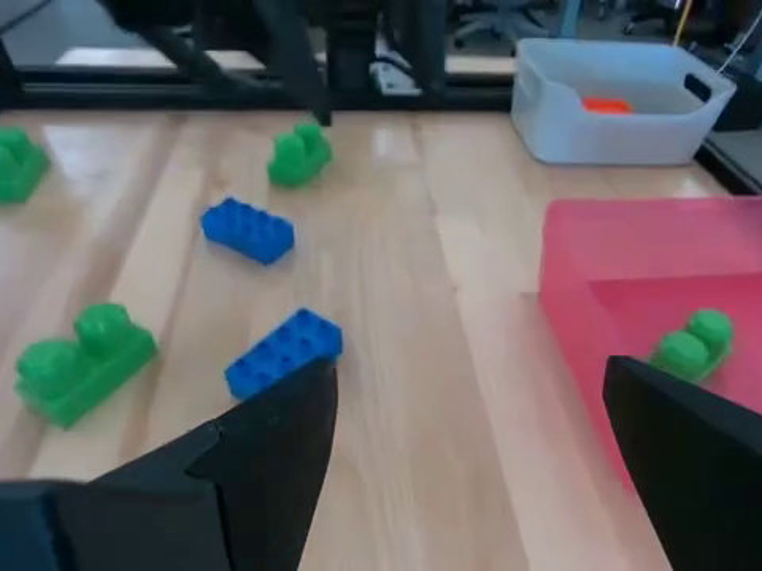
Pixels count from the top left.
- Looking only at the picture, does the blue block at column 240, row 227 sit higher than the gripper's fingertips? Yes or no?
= yes
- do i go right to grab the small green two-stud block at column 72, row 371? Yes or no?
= no
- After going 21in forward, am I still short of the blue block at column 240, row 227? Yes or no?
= no
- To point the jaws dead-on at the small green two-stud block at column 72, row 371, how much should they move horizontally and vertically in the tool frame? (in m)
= left 0.184, then down 0.073
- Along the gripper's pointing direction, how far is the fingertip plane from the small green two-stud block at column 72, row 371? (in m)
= 0.128
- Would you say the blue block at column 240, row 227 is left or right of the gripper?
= left
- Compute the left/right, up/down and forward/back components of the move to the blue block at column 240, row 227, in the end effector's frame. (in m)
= left 0.138, then down 0.031, then forward 0.259
